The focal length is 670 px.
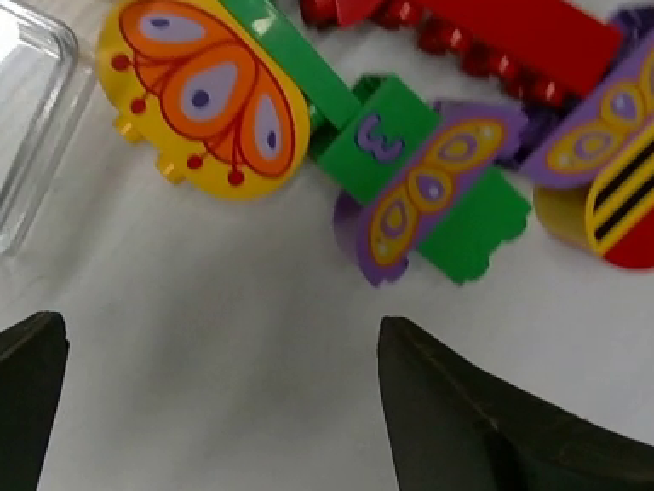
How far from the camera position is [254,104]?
0.583 feet

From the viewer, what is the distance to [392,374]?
137 millimetres

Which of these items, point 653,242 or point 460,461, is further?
point 653,242

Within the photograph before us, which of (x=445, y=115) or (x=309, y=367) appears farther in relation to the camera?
(x=309, y=367)

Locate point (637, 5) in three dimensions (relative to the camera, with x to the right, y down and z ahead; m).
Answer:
(0.093, -0.072, 0.215)

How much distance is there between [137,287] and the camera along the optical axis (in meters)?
0.216

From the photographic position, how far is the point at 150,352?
8.74 inches

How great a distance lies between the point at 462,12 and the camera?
7.20 inches

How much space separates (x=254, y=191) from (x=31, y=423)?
87 mm

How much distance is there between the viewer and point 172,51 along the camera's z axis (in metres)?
0.170

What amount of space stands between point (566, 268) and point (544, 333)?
2.4cm

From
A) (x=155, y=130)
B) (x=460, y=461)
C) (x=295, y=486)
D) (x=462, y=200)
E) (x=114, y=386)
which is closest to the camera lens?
(x=460, y=461)

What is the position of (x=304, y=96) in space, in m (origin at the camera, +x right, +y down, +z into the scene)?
(-0.006, -0.040, 0.183)

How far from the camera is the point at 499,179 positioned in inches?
7.75

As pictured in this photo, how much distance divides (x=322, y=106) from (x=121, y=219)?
0.248ft

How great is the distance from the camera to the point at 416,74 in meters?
0.216

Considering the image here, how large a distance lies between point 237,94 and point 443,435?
0.357 ft

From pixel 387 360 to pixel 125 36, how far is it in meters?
0.104

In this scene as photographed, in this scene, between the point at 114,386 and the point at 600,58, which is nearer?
the point at 600,58

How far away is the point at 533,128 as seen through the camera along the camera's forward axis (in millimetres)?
207

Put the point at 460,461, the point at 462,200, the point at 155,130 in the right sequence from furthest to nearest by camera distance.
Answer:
the point at 462,200 > the point at 155,130 > the point at 460,461

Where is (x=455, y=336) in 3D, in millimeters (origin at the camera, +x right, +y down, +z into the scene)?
(45, 32, 242)

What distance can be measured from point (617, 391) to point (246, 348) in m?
0.140
